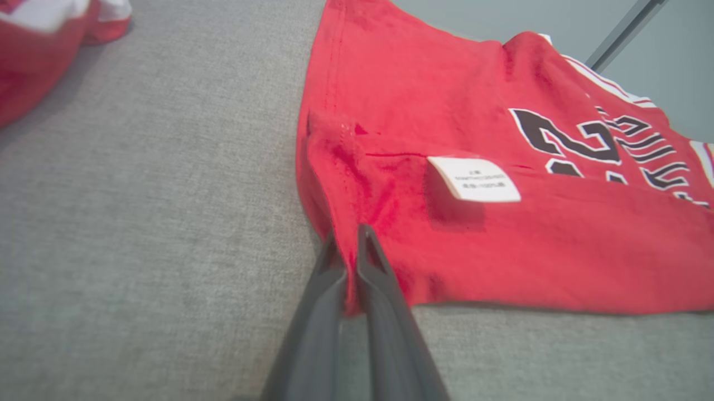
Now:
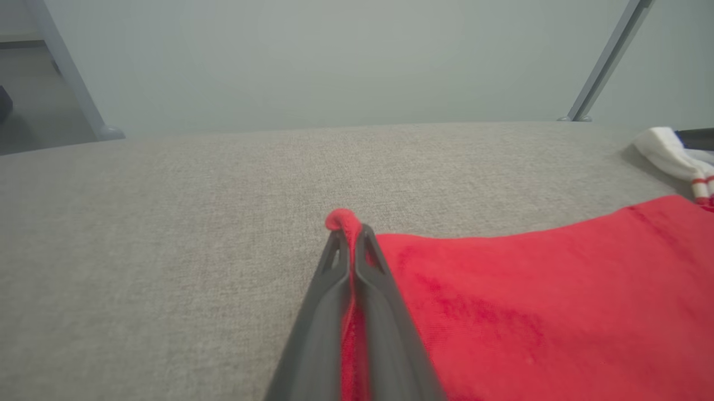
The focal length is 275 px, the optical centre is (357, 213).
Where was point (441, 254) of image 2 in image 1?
[393, 41]
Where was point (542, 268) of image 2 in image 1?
[447, 64]
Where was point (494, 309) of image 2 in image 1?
[408, 59]
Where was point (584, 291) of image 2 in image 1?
[464, 75]
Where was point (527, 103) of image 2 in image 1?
hidden
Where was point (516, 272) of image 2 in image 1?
[431, 59]
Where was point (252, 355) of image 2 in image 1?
[281, 31]
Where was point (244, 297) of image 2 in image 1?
[281, 18]
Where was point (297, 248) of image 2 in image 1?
[313, 15]
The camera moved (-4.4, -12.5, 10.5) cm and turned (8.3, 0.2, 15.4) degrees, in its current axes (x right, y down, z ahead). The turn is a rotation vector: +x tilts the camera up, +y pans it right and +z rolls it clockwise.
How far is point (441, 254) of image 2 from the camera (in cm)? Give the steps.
Match in image 1: (393, 41)
Lens distortion: small
Corrected for the turn = (393, 41) rotated by (-8.3, -0.2, -15.4) degrees = (351, 89)
Shift in y = 89 - 254 = -165 px
Pixels from centre = 89 - 213 = -124 px
Depth = (focal length * move down - pixels from centre * move ahead) / shift = (275 * (-12.5) - (-124) * 10.5) / (-165) = (-3437.5 - (-1302)) / (-165) = -2135.5 / (-165) = 12.9 cm
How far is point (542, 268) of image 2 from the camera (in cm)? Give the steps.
Match in image 1: (447, 64)
Lens distortion: small
Corrected for the turn = (447, 64) rotated by (-8.3, -0.2, -15.4) degrees = (405, 95)
Shift in y = 95 - 268 = -173 px
Pixels from centre = 95 - 213 = -118 px
Depth = (focal length * move down - pixels from centre * move ahead) / shift = (275 * (-12.5) - (-118) * 10.5) / (-173) = (-3437.5 - (-1239)) / (-173) = -2198.5 / (-173) = 12.7 cm
